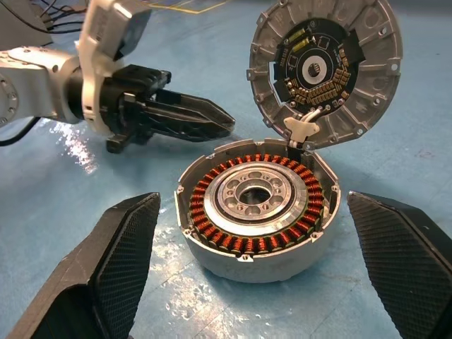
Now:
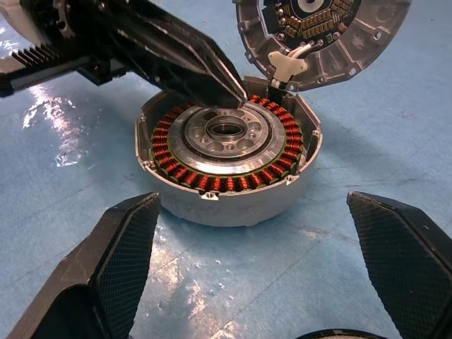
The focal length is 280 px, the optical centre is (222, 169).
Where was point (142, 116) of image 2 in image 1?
[180, 187]
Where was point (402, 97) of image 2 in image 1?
[417, 136]
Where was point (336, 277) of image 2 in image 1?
[372, 326]
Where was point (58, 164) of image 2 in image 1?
hidden
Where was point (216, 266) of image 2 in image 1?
[257, 320]
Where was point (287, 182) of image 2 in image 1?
[313, 239]
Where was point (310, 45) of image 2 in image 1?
[319, 110]
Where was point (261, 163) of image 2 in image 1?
[288, 221]
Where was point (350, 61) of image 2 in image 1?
[356, 122]
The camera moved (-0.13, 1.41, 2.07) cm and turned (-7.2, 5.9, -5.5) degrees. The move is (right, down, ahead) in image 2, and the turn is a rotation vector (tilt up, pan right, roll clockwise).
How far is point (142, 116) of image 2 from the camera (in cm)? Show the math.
Same point in image 1: (180, 187)
Lens distortion: small
Corrected for the turn = (180, 187) rotated by (7.2, -5.9, 5.5) degrees = (150, 146)
Parallax in y = 146 - 116 = 30 px
Pixels from centre = 146 - 169 = -23 px
Depth = (focal length * move down - pixels from centre * move ahead) / parallax = (280 * 1.41 - (-23) * 2.07) / 30 = (394.8 - (-47.61)) / 30 = 442.41 / 30 = 14.7 cm
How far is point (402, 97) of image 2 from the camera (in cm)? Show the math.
Same point in image 1: (417, 136)
Lens distortion: small
Corrected for the turn = (417, 136) rotated by (7.2, -5.9, 5.5) degrees = (384, 120)
Parallax in y = 120 - 97 = 23 px
Pixels from centre = 120 - 169 = -49 px
Depth = (focal length * move down - pixels from centre * move ahead) / parallax = (280 * 1.41 - (-49) * 2.07) / 23 = (394.8 - (-101.43)) / 23 = 496.23 / 23 = 21.6 cm
